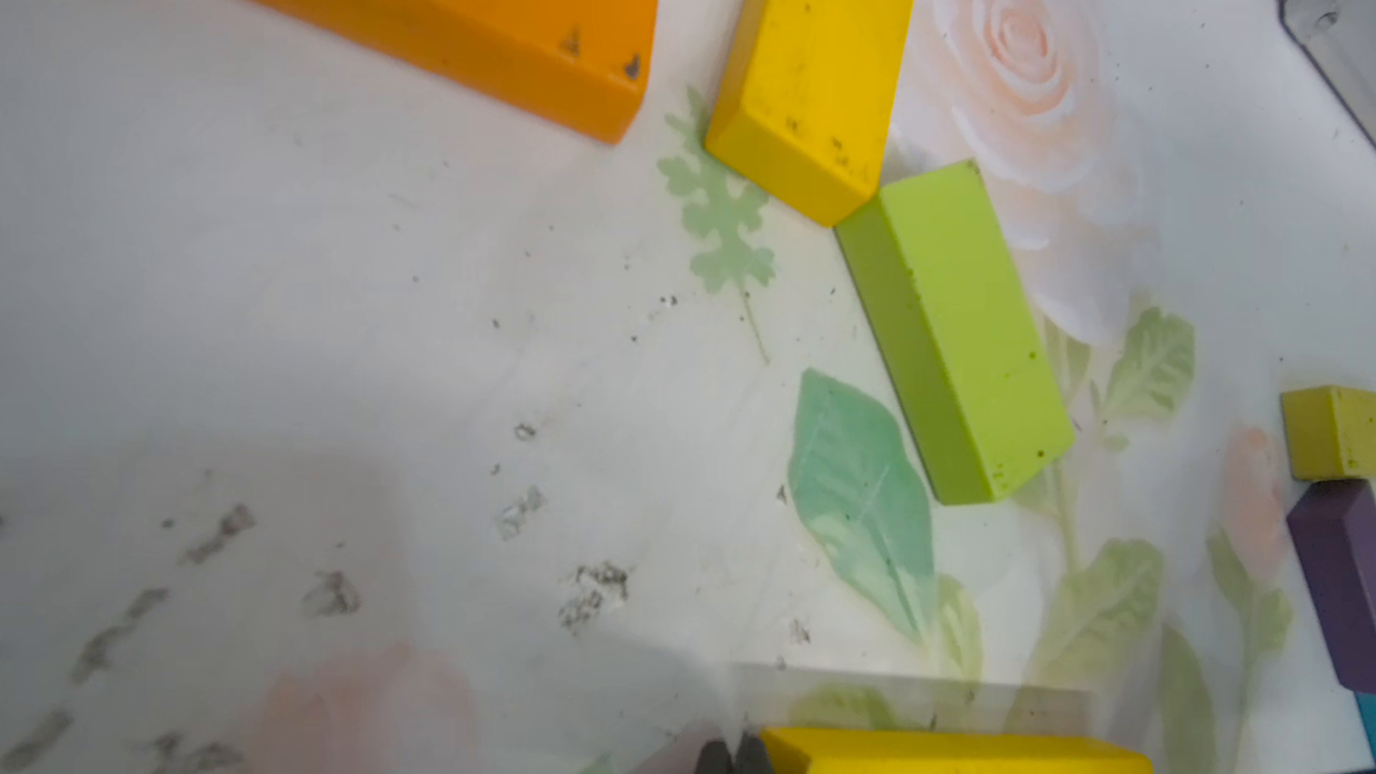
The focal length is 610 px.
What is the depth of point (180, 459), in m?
0.072
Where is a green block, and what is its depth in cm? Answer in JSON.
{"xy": [925, 246], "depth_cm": 11.8}
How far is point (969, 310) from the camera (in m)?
0.121
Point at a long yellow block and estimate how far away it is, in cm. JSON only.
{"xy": [1355, 436], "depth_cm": 20.7}
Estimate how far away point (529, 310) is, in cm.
9.3
